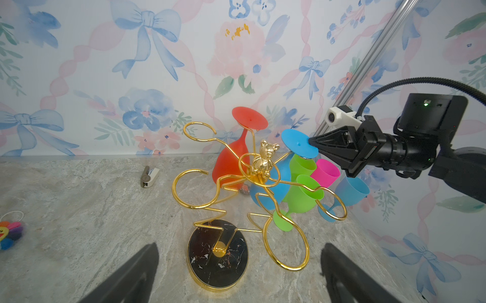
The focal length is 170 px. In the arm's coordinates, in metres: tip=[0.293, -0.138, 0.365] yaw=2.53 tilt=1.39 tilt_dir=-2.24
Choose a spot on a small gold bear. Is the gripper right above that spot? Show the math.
Small gold bear: at (262, 165)
Spot straight below the gripper: below the picture
Offset right in the picture ≈ 0.054 m
Offset up in the picture ≈ 0.143 m
Picture right, in the arm's axes = (cos(yaw), sin(yaw)) = (cos(2.53), sin(2.53)) = (-0.819, 0.574)
Picture up, in the arm's axes = (-sin(yaw), cos(yaw)) = (-0.574, -0.819)
Move = offset right × picture right + offset up × picture up = 0.054 × (-0.819, 0.574) + 0.143 × (-0.574, -0.819) = (-0.126, -0.086) m
Target = tip + move = (0.293, -0.138) + (-0.126, -0.086) = (0.167, -0.224) m
Distance to move = √((-0.126)² + (-0.086)²) = 0.153 m
Lined up (within 0.02 m)? 0.153 ≥ 0.02, so no
